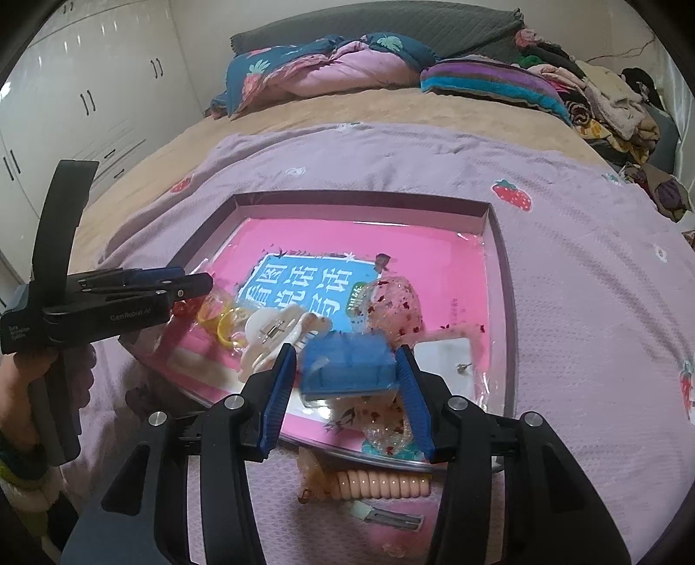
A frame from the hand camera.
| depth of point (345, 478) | 11.7 centimetres. |
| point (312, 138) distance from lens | 47.0 centimetres. |
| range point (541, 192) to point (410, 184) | 19.0 centimetres. |
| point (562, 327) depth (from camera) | 16.0 centimetres. |
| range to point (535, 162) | 34.1 centimetres. |
